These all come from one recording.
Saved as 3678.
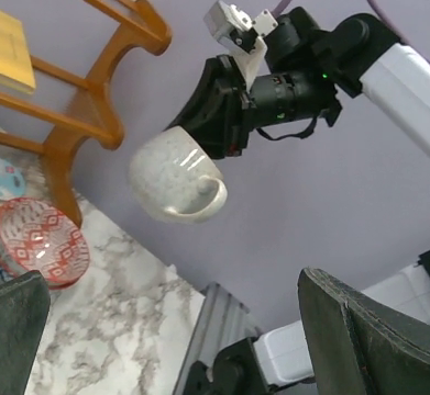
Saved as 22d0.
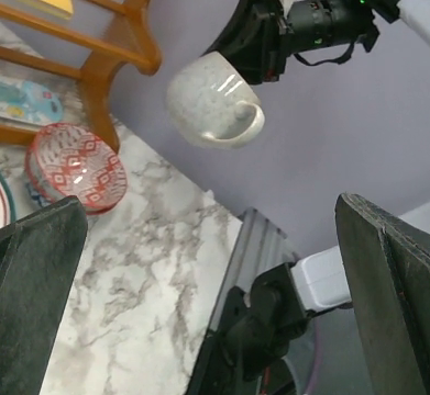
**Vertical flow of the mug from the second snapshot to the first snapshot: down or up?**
down

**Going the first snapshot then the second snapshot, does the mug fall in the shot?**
no

